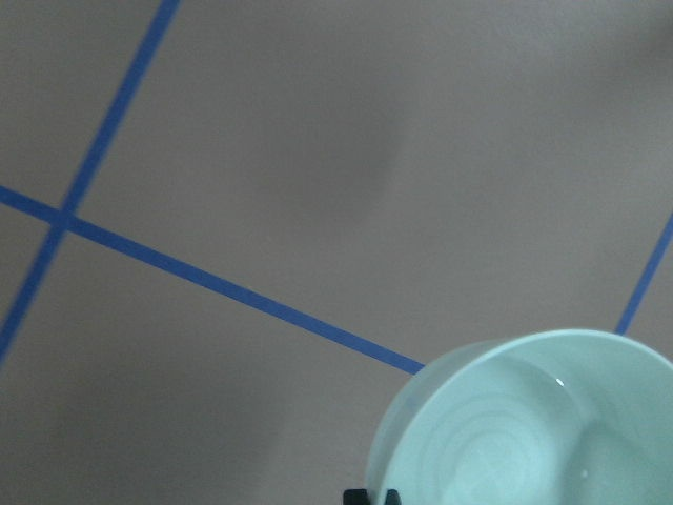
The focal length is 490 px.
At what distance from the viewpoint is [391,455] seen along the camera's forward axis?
0.165m

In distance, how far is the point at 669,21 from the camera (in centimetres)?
36.1

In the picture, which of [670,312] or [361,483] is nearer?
[361,483]

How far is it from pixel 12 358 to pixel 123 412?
0.079m

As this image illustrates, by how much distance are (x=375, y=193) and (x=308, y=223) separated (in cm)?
5.2

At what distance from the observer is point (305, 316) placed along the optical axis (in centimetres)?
34.3

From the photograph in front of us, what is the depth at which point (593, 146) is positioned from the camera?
1.190 ft

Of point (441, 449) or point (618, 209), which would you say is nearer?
point (441, 449)

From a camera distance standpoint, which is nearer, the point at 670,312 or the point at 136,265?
the point at 136,265

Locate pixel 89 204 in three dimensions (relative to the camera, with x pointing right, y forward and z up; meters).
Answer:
(-0.157, 0.310, 0.032)

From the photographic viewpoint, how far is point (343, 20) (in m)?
0.322

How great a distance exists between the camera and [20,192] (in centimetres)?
30.3

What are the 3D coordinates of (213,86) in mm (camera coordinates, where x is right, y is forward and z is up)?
(-79, 314, 108)

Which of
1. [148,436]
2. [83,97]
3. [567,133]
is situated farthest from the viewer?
[567,133]

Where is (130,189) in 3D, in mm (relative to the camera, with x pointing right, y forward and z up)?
(-132, 314, 42)

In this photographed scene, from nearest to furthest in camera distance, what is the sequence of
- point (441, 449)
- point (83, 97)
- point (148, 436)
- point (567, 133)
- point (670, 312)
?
point (441, 449) → point (83, 97) → point (148, 436) → point (567, 133) → point (670, 312)

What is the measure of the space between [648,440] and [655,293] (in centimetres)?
24.0

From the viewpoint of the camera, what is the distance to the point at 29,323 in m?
0.313

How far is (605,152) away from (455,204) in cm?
12.3

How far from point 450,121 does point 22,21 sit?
278 mm

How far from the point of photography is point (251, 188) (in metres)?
0.326

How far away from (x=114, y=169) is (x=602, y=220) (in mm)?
350

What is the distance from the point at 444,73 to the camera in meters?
0.338
